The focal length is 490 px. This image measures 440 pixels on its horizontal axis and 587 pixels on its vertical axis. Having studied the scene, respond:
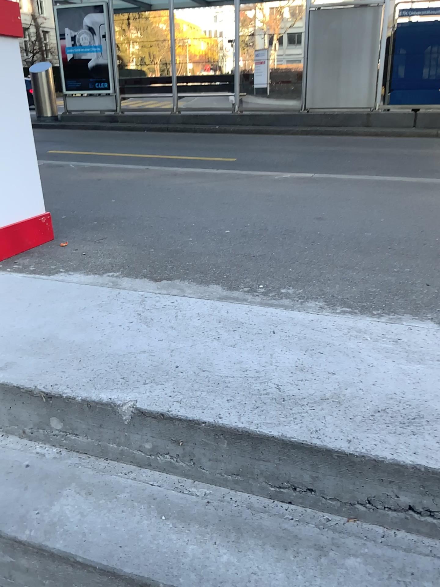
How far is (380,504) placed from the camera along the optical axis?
1031 mm

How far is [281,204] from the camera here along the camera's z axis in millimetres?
3258

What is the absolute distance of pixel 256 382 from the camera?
125 centimetres

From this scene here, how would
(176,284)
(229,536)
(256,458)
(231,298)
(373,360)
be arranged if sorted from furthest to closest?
1. (176,284)
2. (231,298)
3. (373,360)
4. (256,458)
5. (229,536)

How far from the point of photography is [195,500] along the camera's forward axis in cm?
111

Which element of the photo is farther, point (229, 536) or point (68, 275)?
point (68, 275)

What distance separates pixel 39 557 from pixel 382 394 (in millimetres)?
866

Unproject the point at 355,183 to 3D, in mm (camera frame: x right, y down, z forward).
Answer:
(1098, -835, 3930)

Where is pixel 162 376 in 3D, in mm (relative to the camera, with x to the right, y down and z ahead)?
(-149, 235, 1290)

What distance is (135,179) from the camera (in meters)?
4.22

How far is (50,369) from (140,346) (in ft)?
0.84

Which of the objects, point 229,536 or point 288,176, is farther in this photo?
point 288,176

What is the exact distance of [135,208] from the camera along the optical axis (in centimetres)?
317

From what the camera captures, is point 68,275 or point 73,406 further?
point 68,275

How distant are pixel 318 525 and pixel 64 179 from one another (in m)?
3.84

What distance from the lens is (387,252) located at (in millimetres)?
2277

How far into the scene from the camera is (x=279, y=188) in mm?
3787

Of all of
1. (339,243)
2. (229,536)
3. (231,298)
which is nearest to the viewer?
(229,536)

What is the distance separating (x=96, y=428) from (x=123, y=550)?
0.33m

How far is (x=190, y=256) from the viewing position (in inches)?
88.1

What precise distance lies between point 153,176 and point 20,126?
2068 millimetres

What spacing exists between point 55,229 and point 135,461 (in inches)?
71.4

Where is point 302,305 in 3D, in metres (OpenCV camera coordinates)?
(0.30, 0.06, 1.72)
